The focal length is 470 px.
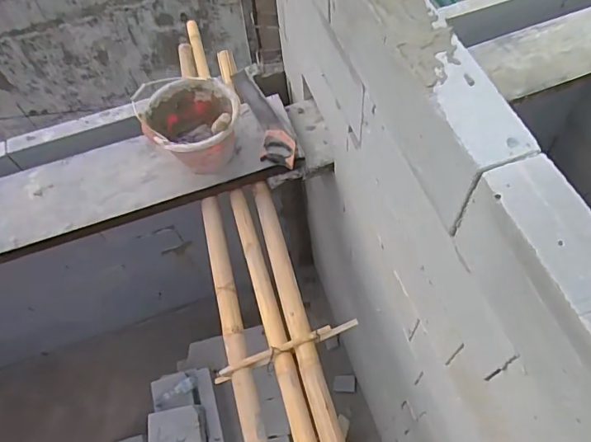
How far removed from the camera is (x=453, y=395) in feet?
3.647

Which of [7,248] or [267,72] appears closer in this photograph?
[7,248]

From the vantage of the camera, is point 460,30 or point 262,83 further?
point 460,30

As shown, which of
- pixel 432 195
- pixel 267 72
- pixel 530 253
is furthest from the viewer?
pixel 267 72

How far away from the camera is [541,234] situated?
1.969 feet

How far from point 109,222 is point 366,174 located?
0.886 m

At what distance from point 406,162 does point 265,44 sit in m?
1.206

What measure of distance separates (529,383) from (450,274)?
22.9 centimetres

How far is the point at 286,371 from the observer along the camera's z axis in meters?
1.279

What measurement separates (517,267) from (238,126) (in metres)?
1.199

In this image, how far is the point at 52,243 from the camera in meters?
1.527

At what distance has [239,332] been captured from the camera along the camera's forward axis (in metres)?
1.336

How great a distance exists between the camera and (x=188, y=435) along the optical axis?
2390 mm

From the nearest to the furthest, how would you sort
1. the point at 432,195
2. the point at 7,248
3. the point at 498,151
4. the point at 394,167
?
the point at 498,151, the point at 432,195, the point at 394,167, the point at 7,248

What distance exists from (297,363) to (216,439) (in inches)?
52.87

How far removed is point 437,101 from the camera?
28.43 inches

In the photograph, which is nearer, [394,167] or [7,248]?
[394,167]

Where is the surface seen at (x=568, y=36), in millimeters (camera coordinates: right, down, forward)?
(1085, -734, 1879)

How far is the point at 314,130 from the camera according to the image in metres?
1.690

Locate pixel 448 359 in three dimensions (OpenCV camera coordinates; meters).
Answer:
(0.344, 0.313, 1.062)

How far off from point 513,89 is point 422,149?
123.6 centimetres

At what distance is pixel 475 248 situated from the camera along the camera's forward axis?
2.443 ft

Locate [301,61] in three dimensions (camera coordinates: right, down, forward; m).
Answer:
(0.021, -0.548, 1.620)
